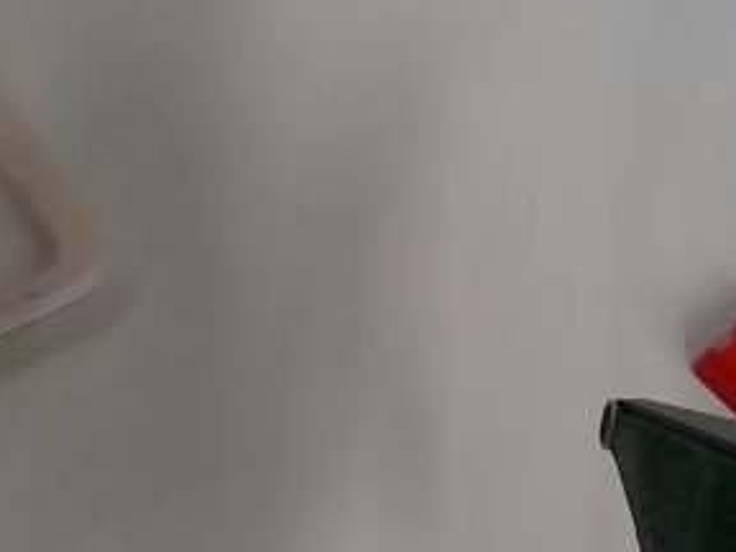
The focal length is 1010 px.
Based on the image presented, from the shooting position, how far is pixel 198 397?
0.621 ft

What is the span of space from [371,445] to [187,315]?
45 millimetres

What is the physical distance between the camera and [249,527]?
0.174 metres

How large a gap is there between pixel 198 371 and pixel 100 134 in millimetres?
67

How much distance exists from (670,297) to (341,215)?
0.242 ft

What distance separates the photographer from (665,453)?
0.096 metres

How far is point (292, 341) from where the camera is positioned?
0.662 ft

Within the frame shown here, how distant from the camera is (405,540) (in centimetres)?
17.9

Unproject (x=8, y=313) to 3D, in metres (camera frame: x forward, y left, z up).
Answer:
(0.194, 0.071, -0.007)

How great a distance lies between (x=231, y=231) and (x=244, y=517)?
0.223 feet

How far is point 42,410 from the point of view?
18.1 centimetres

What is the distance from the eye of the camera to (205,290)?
0.206 meters

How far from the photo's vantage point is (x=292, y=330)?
20.4 centimetres

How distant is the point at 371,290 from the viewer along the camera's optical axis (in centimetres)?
21.4

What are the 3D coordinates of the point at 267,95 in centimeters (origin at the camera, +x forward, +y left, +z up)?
(24.8, 2.5, 4.3)

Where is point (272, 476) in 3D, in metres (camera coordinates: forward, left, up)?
(0.181, 0.018, -0.037)
